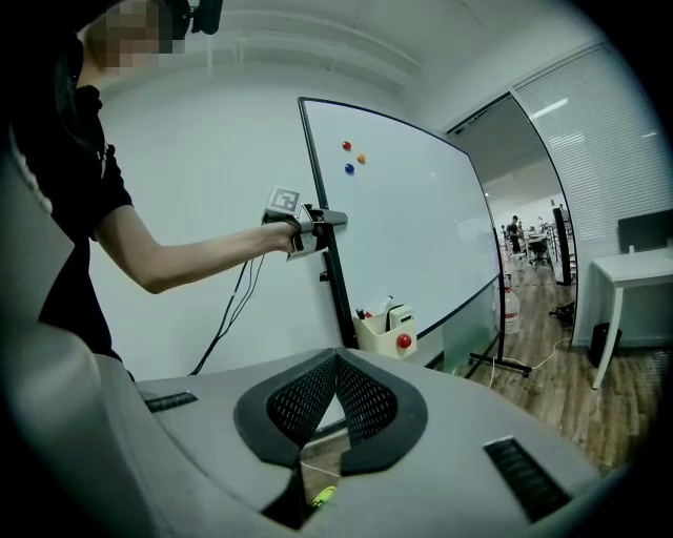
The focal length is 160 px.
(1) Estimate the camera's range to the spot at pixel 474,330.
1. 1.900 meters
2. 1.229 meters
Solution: 2. 1.229 meters
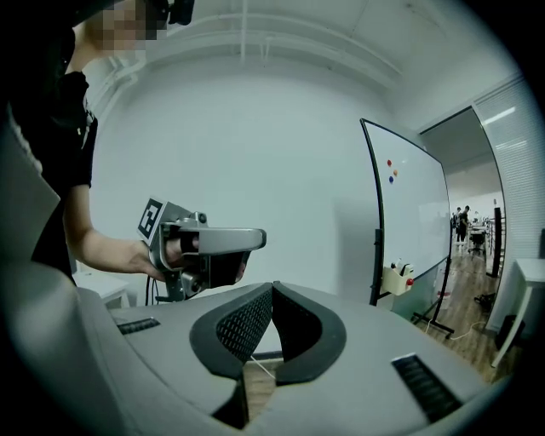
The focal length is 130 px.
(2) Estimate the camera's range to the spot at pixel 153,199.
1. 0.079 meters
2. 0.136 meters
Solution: 2. 0.136 meters
